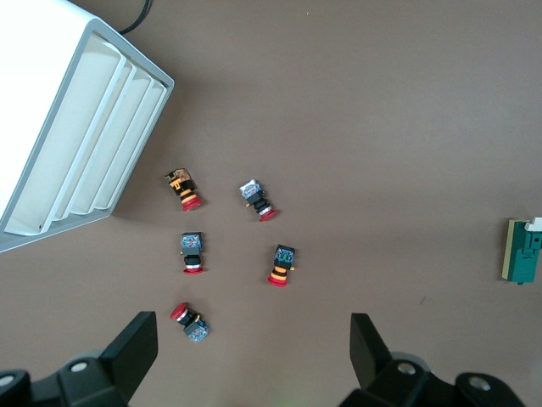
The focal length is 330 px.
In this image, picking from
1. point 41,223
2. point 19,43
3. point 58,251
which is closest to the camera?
point 19,43

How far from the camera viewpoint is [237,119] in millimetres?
626

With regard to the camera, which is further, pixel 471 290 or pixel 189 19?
pixel 471 290

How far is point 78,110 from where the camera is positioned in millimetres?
393

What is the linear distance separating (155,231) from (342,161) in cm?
39.1

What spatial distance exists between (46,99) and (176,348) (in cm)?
53.4

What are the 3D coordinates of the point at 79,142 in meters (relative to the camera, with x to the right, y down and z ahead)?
(-0.246, -0.078, 0.422)

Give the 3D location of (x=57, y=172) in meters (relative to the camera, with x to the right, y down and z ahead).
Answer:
(-0.269, -0.038, 0.413)

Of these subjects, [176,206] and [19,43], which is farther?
[176,206]

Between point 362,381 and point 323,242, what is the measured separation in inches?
20.90

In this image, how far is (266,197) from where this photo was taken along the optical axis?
64.4 centimetres

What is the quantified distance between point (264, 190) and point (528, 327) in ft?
2.04

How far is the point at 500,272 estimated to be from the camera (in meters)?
0.66

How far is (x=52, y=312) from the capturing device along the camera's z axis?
67.4 cm

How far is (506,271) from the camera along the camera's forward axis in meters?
0.65

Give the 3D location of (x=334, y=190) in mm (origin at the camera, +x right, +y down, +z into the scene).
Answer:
(124, -25, 642)

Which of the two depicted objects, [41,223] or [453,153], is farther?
[453,153]

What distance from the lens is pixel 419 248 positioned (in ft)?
2.15

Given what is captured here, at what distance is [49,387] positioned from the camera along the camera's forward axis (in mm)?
103

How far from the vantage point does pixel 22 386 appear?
0.10 m

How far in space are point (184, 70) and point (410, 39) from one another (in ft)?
1.39

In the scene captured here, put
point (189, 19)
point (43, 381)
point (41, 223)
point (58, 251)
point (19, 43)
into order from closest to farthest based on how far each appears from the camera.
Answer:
point (43, 381)
point (19, 43)
point (41, 223)
point (189, 19)
point (58, 251)

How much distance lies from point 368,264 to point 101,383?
618 mm
